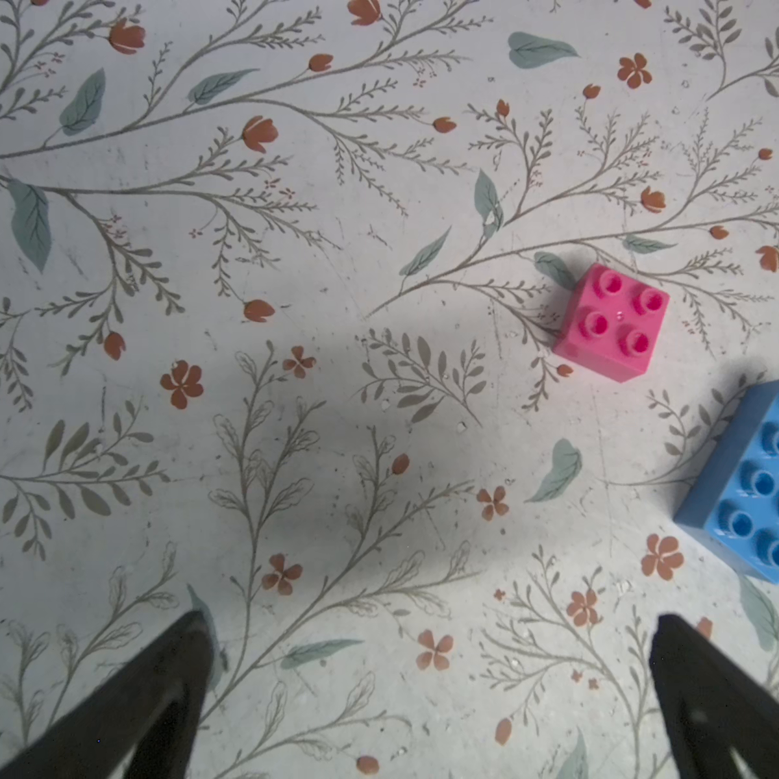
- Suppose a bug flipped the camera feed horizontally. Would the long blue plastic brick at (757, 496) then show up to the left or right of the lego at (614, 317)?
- Left.
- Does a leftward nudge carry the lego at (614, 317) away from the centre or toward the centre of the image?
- Toward the centre.
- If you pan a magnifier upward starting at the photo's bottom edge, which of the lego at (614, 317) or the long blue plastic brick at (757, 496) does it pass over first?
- The long blue plastic brick.
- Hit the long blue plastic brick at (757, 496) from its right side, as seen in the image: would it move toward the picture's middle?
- Yes.
